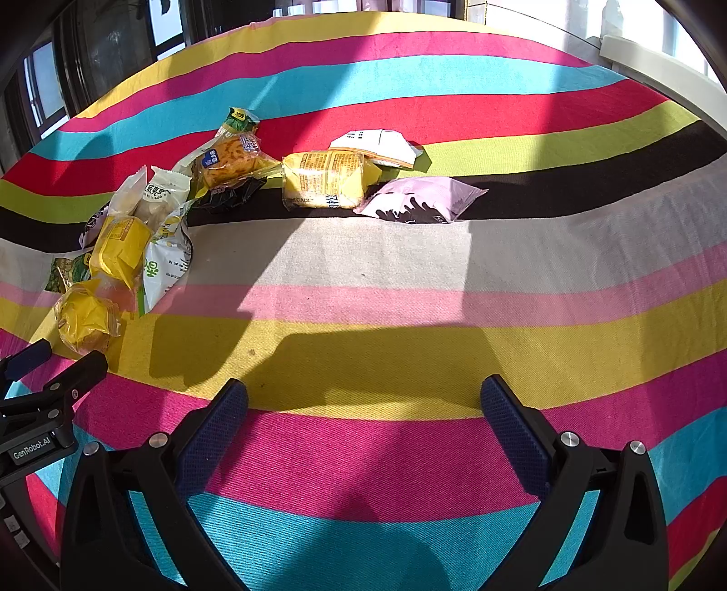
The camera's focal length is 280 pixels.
- distant one of point <259, 79>, the yellow packet at <325, 180>: point <259, 79>
- point <355, 333>/the cloth at <409, 272> closer to camera: point <355, 333>
- distance from camera to the lilac packet at <422, 200> (mm): 143
- camera depth of point <180, 197> (mm): 179
